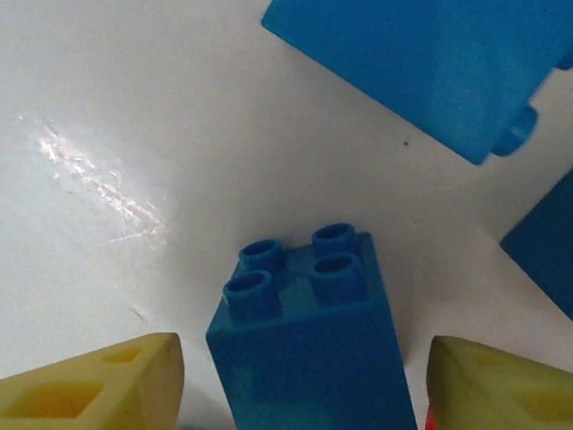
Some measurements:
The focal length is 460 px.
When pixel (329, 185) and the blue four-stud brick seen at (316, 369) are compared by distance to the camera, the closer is the blue four-stud brick seen at (316, 369).
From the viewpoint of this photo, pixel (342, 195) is 4.0 inches away.
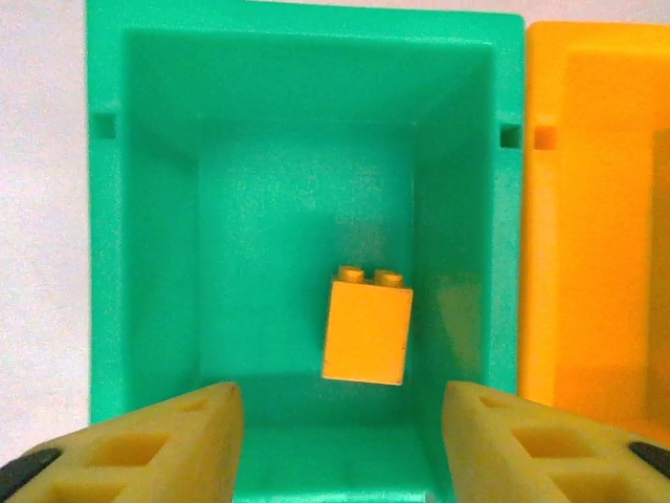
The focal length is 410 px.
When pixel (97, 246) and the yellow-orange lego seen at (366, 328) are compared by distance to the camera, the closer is pixel (97, 246).
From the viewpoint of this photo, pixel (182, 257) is 6.3 inches away.
